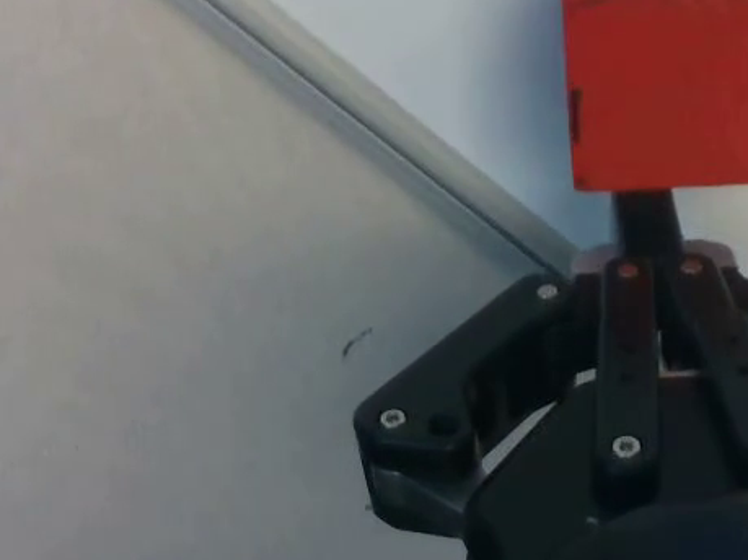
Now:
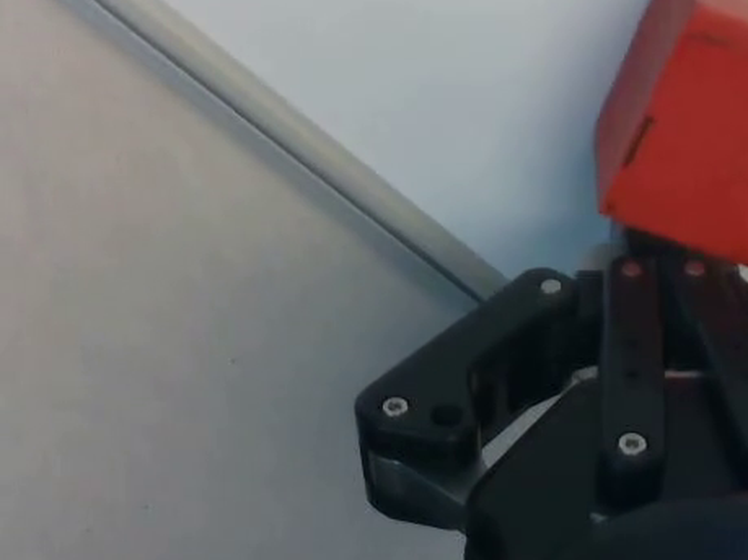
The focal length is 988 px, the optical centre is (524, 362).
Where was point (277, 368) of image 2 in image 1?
[254, 275]
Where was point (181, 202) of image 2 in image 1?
[147, 97]
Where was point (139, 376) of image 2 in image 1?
[117, 285]
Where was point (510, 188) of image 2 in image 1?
[477, 70]
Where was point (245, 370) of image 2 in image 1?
[222, 277]
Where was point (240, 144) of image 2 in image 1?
[202, 32]
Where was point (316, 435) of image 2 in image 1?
[298, 345]
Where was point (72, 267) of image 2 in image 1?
[44, 170]
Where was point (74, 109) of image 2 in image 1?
[36, 1]
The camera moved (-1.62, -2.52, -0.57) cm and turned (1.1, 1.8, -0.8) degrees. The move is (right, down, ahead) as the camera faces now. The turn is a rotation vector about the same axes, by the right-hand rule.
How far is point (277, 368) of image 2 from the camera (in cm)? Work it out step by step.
Same point in image 1: (254, 275)
Lens distortion: small
Without the rotation = (254, 275) rotated by (-1.1, -1.8, 0.8) degrees = (222, 289)
Shift in y = 289 - 368 = -79 px
Pixels from centre = 289 - 362 = -73 px
Depth = (focal length · move down - pixels from centre · move ahead) / shift = (988 · (-2.52) - (-73) · (-0.57)) / (-79) = (-2489.76 - 41.61) / (-79) = -2531.37 / (-79) = 32.0 cm
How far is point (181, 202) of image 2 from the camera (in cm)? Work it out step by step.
Same point in image 1: (147, 97)
Lens distortion: small
Without the rotation = (147, 97) rotated by (-1.1, -1.8, 0.8) degrees = (117, 109)
Shift in y = 109 - 202 = -93 px
Pixels from centre = 109 - 362 = -253 px
Depth = (focal length · move down - pixels from centre · move ahead) / shift = (988 · (-2.52) - (-253) · (-0.57)) / (-93) = (-2489.76 - 144.21) / (-93) = -2633.97 / (-93) = 28.3 cm
